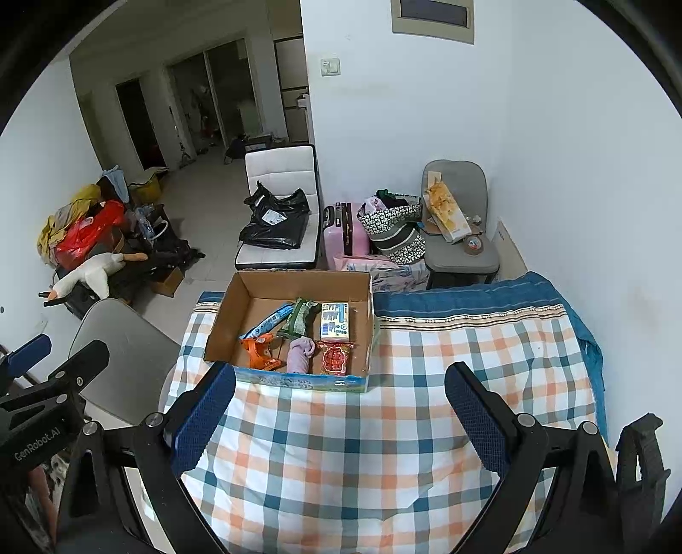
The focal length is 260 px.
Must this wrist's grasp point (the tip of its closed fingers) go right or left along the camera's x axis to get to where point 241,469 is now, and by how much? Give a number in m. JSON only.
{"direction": "left", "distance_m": 0.206}

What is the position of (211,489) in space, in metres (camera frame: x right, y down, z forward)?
(-0.272, 0.422, 0.387)

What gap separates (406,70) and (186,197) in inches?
120.48

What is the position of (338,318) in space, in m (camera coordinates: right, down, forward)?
(-0.004, 0.067, 0.630)

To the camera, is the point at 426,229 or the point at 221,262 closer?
the point at 426,229

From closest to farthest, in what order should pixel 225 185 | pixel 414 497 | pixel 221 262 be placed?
pixel 414 497, pixel 221 262, pixel 225 185

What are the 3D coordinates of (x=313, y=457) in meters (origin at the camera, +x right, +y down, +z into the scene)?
(-0.054, 0.341, 0.461)

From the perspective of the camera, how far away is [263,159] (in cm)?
130.9

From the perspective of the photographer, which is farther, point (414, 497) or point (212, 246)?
point (212, 246)

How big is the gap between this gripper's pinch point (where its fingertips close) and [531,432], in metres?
0.094

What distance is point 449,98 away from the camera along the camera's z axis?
3.227ft

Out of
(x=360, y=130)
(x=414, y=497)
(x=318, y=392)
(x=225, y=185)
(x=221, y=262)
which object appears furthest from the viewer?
(x=225, y=185)

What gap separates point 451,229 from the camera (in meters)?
1.283

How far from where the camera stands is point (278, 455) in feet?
1.510

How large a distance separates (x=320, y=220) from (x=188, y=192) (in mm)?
2602

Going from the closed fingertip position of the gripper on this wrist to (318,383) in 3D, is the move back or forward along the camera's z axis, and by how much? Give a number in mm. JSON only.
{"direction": "forward", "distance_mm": 376}

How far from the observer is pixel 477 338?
609 millimetres

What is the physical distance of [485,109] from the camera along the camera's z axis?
3.188ft

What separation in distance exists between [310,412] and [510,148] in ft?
4.688

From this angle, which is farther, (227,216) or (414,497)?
(227,216)

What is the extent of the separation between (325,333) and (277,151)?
3.682 feet

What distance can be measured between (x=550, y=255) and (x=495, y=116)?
78.7cm

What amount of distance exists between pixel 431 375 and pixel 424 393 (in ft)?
0.156

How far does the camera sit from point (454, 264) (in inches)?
48.99

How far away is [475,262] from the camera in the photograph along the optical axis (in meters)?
1.245

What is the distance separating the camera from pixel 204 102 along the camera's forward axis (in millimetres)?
3233

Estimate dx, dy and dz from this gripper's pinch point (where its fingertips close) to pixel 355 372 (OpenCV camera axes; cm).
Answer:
(3.4, 15.4, 46.0)
